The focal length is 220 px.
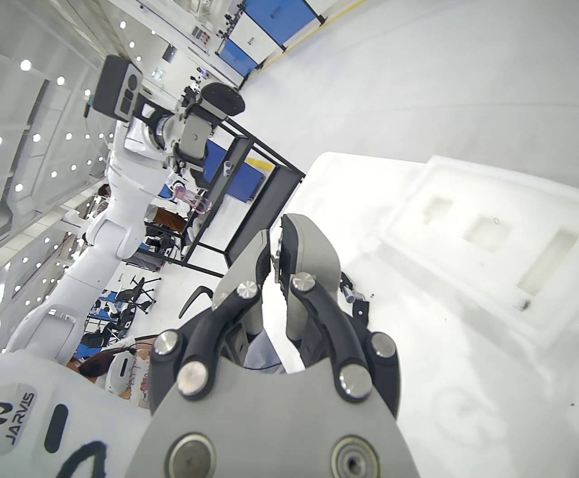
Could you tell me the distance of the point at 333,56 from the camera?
97.87 inches

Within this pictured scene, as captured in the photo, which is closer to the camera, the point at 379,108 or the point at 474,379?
the point at 474,379

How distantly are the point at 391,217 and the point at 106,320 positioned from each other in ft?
19.375

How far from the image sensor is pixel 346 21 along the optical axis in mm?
2603

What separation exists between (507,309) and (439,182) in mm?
245

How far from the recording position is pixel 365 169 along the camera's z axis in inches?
23.95

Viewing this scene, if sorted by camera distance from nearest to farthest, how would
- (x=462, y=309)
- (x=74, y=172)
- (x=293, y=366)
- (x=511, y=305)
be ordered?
(x=511, y=305)
(x=462, y=309)
(x=293, y=366)
(x=74, y=172)

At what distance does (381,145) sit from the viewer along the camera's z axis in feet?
4.653

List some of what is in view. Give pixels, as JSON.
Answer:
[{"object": "black frame rack", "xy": [253, 189]}]

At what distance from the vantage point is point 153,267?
14.528 ft

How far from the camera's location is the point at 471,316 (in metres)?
0.320

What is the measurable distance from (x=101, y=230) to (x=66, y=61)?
6168 mm

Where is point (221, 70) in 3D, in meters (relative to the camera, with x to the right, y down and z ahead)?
(-1.376, -3.480, 4.671)

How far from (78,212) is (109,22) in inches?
175.60

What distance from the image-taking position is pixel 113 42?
470.6 cm

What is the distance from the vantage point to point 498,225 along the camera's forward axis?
0.316 metres

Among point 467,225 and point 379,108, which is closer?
point 467,225

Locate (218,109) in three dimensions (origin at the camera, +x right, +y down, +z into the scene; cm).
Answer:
(-8.9, -16.0, 29.0)
